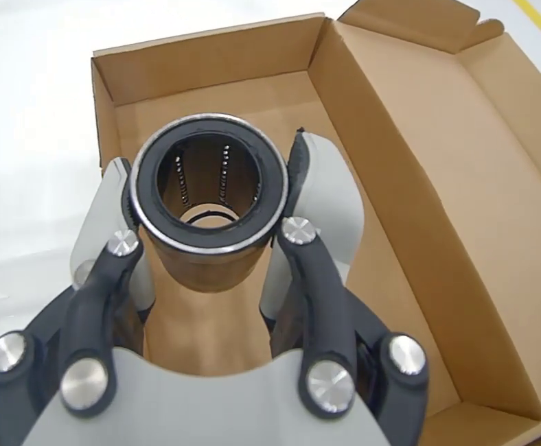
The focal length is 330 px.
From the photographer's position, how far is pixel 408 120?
0.250 meters

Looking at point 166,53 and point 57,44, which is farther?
point 57,44

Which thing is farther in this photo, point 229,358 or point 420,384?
point 229,358

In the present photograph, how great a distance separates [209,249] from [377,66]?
0.795 ft

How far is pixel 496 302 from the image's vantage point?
8.37 inches

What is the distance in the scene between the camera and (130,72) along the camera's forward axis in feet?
0.821

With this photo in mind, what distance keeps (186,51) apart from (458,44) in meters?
0.306

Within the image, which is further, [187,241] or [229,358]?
[229,358]

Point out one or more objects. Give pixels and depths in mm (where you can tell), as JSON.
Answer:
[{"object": "round black metal tube", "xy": [205, 267]}, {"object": "brown cardboard box", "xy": [205, 49], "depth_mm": 255}]

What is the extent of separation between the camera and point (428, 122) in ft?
0.861

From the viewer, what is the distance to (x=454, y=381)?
258mm

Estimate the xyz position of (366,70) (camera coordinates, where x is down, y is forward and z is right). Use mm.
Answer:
(-121, 255, 78)

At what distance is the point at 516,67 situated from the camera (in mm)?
353

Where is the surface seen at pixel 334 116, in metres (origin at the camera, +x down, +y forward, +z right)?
(-0.099, 0.304, 0.059)

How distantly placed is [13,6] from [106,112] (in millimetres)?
243

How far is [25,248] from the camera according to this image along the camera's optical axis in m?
0.242

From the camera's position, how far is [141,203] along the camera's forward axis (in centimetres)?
9.9

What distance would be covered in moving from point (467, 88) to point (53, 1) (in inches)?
18.84
